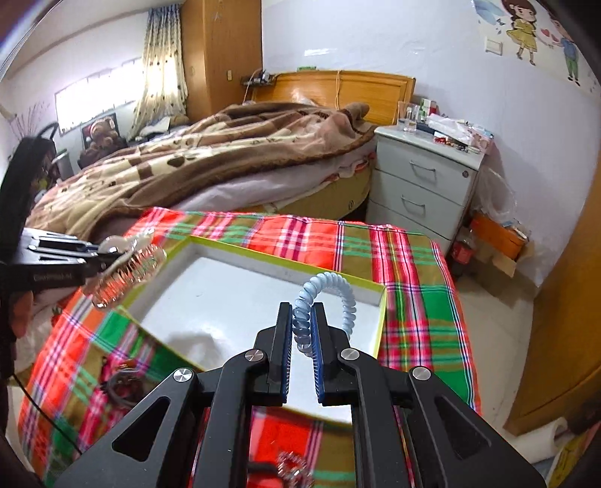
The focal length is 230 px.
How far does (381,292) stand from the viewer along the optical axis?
242 mm

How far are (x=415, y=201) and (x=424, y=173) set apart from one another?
11.4cm

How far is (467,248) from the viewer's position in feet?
2.569

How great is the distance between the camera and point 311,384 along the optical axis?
0.189m

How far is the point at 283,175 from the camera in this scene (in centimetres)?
63.6

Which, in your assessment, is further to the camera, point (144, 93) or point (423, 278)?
point (144, 93)

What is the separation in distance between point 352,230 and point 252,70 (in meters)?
2.074

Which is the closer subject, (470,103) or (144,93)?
(470,103)

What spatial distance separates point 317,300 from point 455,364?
0.179 m

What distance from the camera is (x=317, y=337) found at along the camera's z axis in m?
0.090

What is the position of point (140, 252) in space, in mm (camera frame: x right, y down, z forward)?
(-131, 0, 160)

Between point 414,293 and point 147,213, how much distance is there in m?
0.514

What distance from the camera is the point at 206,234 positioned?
359 mm

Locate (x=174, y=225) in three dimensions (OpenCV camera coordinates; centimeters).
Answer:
(-22.6, -4.8, 37.8)

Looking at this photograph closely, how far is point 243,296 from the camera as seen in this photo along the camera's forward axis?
0.268m

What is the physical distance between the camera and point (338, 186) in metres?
0.804

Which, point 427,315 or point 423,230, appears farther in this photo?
point 423,230

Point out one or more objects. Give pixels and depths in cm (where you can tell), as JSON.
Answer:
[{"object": "brown blanket", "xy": [225, 158], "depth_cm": 60.7}, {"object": "box floor", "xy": [225, 300], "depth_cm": 26.3}, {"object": "pale blue spiral hair tie", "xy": [334, 280]}, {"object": "clip", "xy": [127, 270], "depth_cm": 15.3}, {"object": "grey nightstand", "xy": [424, 188], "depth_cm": 70.8}]
